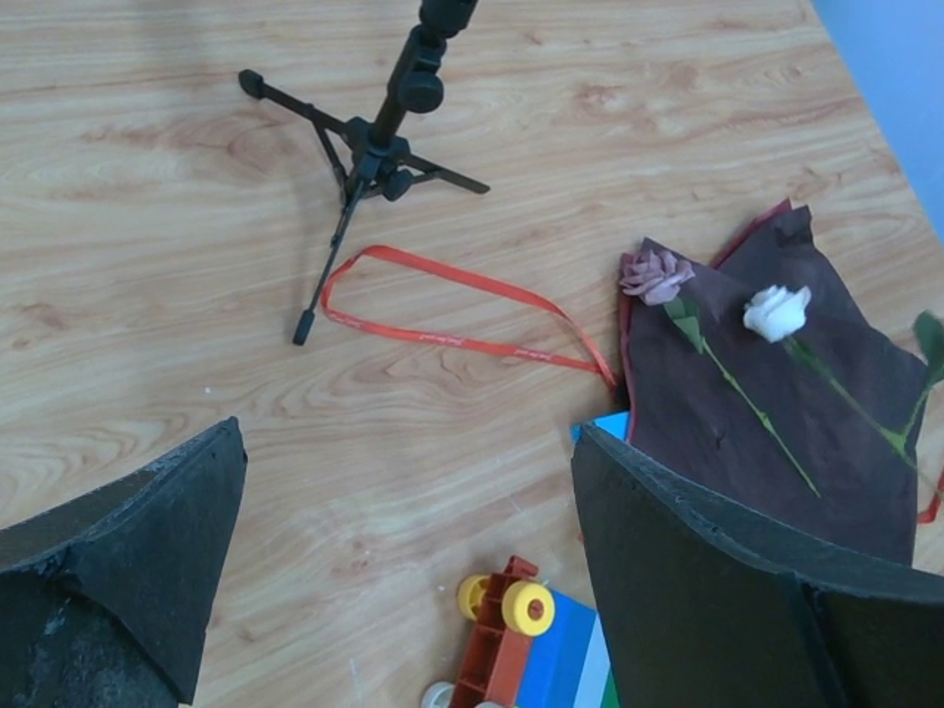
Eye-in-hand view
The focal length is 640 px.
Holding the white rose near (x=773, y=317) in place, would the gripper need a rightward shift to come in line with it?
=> yes
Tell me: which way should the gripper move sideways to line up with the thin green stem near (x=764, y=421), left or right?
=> right
